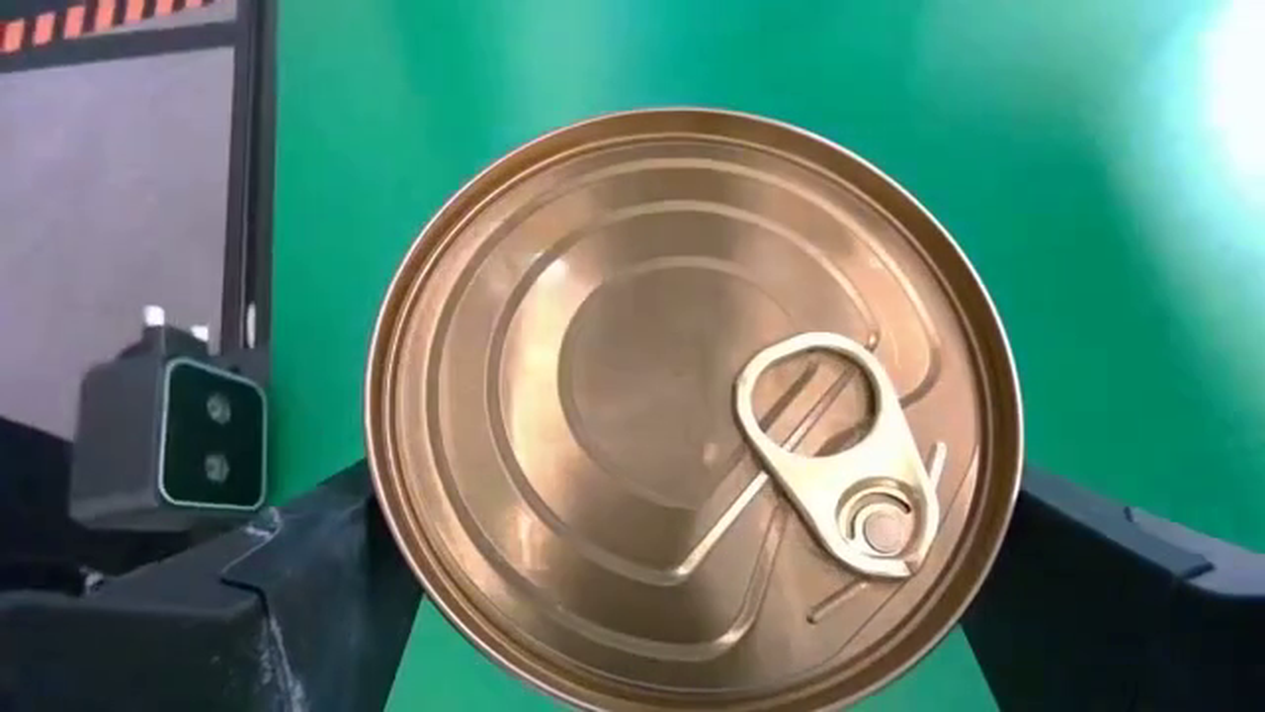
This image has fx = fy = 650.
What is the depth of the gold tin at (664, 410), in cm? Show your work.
Actual size ≈ 8.4 cm
Edge pixels: (366, 410), (1020, 410)
Size in pixels = 1020 − 366 = 654 px
Depth = focal length × actual size / size in pixels = 650 × 8.4 / 654 = 8.3 cm
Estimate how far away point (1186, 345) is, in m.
0.23
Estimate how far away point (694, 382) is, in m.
0.08
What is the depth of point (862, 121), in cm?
26.3
